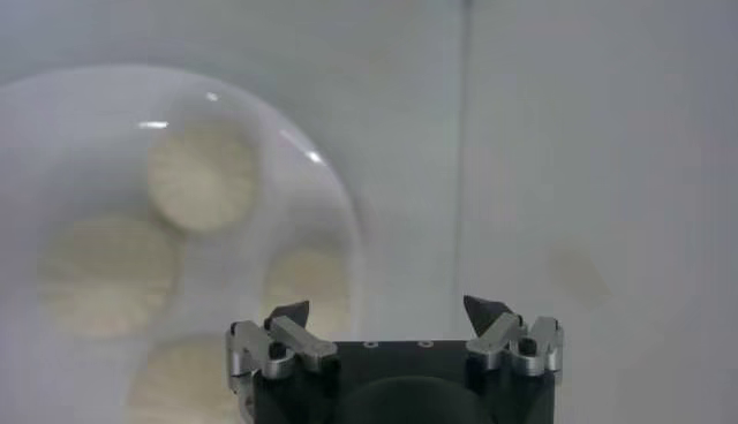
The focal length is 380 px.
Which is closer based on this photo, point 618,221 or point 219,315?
point 219,315

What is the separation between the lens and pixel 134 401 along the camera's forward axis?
0.874 ft

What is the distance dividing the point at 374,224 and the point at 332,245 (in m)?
0.05

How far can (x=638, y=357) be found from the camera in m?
0.34

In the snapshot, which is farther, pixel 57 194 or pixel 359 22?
pixel 359 22

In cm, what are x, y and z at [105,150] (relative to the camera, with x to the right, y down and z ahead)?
(-18.8, -4.8, 26.5)

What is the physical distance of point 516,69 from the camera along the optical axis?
407 millimetres

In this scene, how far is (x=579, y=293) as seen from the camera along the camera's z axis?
35.3 cm

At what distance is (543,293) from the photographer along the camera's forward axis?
14.68 inches

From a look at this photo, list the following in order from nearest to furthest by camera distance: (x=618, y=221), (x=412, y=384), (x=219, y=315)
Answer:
(x=412, y=384) → (x=219, y=315) → (x=618, y=221)

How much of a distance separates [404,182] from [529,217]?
13.6 cm

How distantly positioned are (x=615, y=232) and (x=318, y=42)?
0.34 metres

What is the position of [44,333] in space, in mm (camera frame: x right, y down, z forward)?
(-208, 73, 238)

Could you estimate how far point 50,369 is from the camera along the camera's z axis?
0.24m

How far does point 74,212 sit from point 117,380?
0.12m

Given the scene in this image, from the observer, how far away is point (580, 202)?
36.2 cm

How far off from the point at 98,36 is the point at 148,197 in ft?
0.40

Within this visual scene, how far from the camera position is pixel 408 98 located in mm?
396

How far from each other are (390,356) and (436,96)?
0.32 metres

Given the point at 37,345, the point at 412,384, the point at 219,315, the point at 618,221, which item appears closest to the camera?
the point at 412,384

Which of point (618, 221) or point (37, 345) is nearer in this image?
point (37, 345)

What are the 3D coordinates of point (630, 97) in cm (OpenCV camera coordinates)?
(24.4, -11.5, 35.6)

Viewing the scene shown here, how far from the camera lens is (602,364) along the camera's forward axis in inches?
13.31
